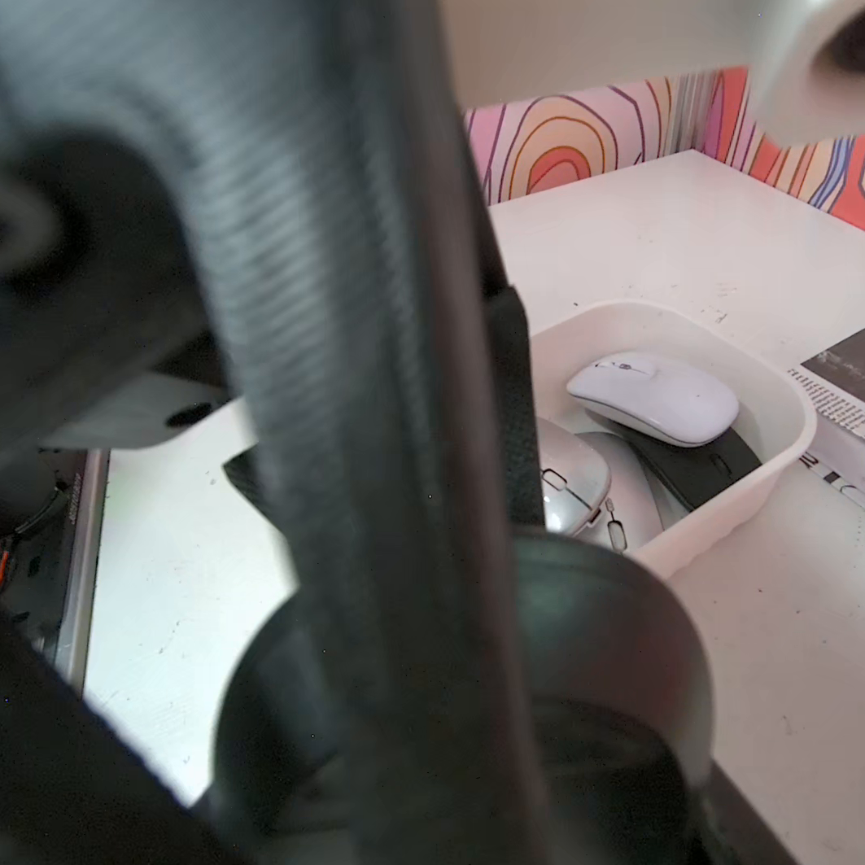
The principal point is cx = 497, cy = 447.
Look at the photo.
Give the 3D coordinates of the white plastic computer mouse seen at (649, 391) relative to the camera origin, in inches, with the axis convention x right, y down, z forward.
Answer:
(4.2, -1.3, 13.7)
